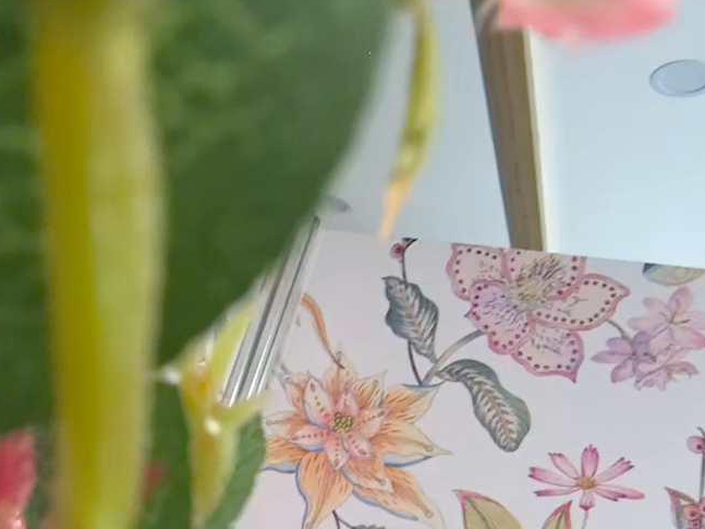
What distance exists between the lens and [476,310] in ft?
2.957

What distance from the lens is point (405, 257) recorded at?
950mm

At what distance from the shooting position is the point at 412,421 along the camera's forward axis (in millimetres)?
862

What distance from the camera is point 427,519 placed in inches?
31.92

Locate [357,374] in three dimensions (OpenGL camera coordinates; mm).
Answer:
(2, -120, -898)

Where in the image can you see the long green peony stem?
(92,424)

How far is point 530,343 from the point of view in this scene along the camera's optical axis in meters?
0.873

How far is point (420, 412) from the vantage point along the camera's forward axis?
862mm

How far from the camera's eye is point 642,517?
0.778 m

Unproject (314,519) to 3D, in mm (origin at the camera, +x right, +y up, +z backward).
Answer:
(-40, -265, -833)

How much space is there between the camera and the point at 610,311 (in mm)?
871
